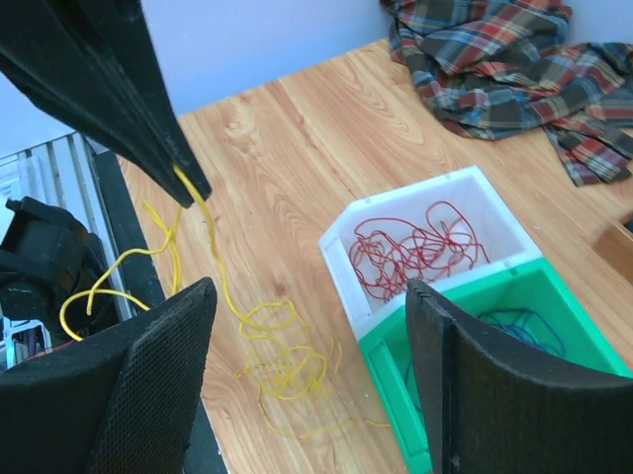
Estimate the distance from the camera to the surface at x=229, y=46. Report lengths in millimetres. Just the number. -> 650
What's the distance from my viewpoint to the surface at x=475, y=140 (millimetres)? Just the number. -> 568
How distant is the surface at x=474, y=322 from the surface at x=482, y=186 (millimetres)? Just the number. -> 355
From where this photo was taken, how far away is the surface at x=474, y=322 (millimetres)? Just the number. -> 102
What's the camera depth reading for the surface at x=467, y=34 (millimetres)? Just the number. -> 614
Which of the surface at x=482, y=186 and the surface at x=513, y=360 is at the front, depth-wise? -> surface at x=513, y=360
Estimate how far the surface at x=248, y=350 lies from the surface at x=513, y=360 in the physical scene. Report lengths in millimetres. Just the number. -> 382
